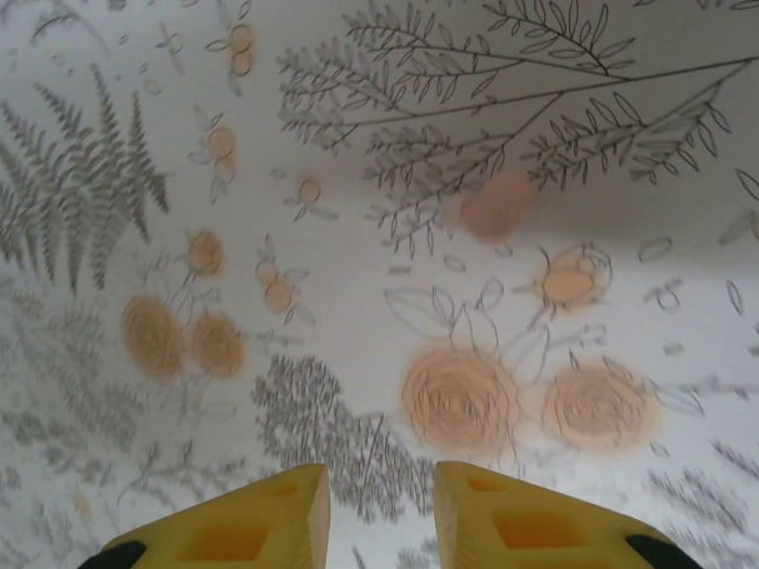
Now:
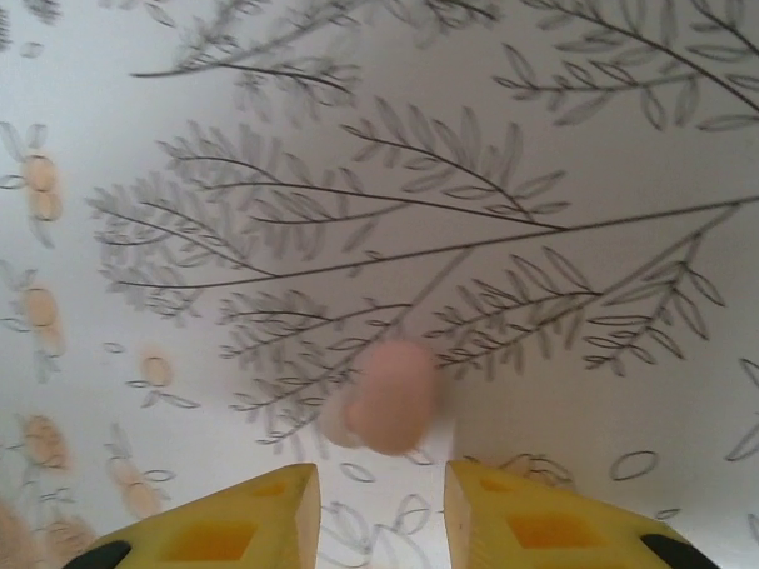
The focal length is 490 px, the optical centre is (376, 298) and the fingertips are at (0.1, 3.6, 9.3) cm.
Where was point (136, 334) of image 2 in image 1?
[298, 162]
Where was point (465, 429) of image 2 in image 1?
[540, 226]
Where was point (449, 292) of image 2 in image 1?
[542, 125]
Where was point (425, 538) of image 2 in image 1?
[498, 313]
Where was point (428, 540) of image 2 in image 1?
[500, 314]
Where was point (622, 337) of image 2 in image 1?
[658, 156]
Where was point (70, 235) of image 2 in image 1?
[257, 86]
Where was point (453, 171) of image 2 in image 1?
[557, 39]
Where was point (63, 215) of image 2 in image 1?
[253, 71]
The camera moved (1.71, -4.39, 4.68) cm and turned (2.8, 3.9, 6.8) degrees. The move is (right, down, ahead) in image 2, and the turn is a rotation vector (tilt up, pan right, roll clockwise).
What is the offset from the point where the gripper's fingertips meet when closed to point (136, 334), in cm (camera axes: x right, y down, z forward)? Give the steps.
In image 1: (298, 162)
Lens distortion: small
Without the rotation = (298, 162) rotated by (-2.8, -3.9, -6.8) degrees = (250, 198)
Disparity in y = 198 - 334 = -136 px
Pixels from centre = 198 - 298 = -100 px
Depth = (focal length · move down - pixels from centre · move ahead) / disparity = (490 · (-4.39) - (-100) · 4.68) / (-136) = (-2151.1 - (-468)) / (-136) = -1683.1 / (-136) = 12.4 cm
Right of the camera = (x - centre x) · depth / focal length = (136 - 376) · 12.4 / 490 = -6.1 cm
Down from the camera = (y - centre y) · depth / focal length = (334 - 298) · 12.4 / 490 = 0.9 cm
From the fingertips = (right, down, depth) - fingertips = (-6.1, 0.9, 12.4) - (0.1, 3.6, 9.3) = (-6.2, -2.7, 3.1) cm
Between the fingers? no
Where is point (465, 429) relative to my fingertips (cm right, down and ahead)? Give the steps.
In image 1: (540, 226)
Lens distortion: small
Without the rotation = (540, 226) rotated by (-2.8, -3.9, -6.8) degrees = (495, 235)
Disparity in y = 235 - 429 = -194 px
Pixels from centre = 235 - 298 = -63 px
Depth = (focal length · move down - pixels from centre · move ahead) / disparity = (490 · (-4.39) - (-63) · 4.68) / (-194) = (-2151.1 - (-294.84)) / (-194) = -1856.26 / (-194) = 9.6 cm
Right of the camera = (x - centre x) · depth / focal length = (465 - 376) · 9.6 / 490 = 1.7 cm
Down from the camera = (y - centre y) · depth / focal length = (429 - 298) · 9.6 / 490 = 2.6 cm
From the fingertips = (right, down, depth) - fingertips = (1.7, 2.6, 9.6) - (0.1, 3.6, 9.3) = (1.6, -1.0, 0.3) cm
Between the fingers? maybe
